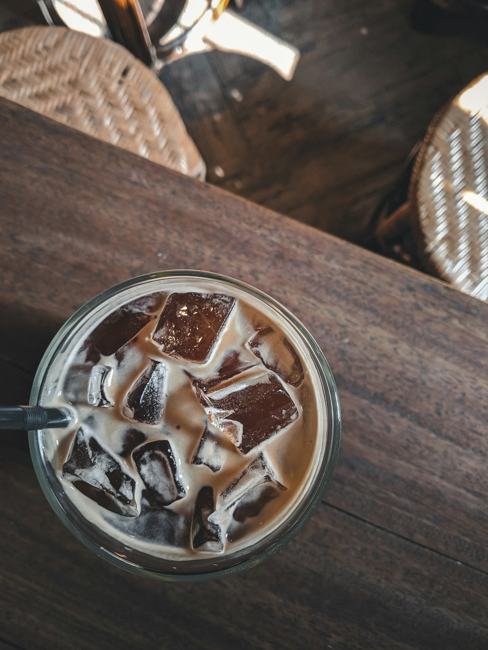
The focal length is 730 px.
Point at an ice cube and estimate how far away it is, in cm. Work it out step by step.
Position in the image: (249, 410)
Edge pixels: (205, 410), (296, 409)
Size in pixels = sqrt((296 - 205)**2 + (410 - 409)**2) = 91 px
Actual size ~ 2.5 cm
Distance = focal length * actual size / size in pixels = 730 * 2.5 / 91 = 20.1 cm
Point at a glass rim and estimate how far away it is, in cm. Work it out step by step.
Position in the image: (271, 537)
Edge pixels: (70, 318), (296, 532)
Size in pixels = sqrt((296 - 70)**2 + (532 - 318)**2) = 311 px
Actual size ~ 8.7 cm
Distance = focal length * actual size / size in pixels = 730 * 8.7 / 311 = 20.4 cm
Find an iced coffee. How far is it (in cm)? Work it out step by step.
Position in the image: (187, 419)
Edge pixels: (181, 276), (193, 561)
Size in pixels = sqrt((193 - 181)**2 + (561 - 276)**2) = 285 px
Actual size ~ 7.8 cm
Distance = focal length * actual size / size in pixels = 730 * 7.8 / 285 = 20.0 cm
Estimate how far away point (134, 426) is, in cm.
19.7
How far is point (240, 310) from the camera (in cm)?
20.8
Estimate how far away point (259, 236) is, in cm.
23.9
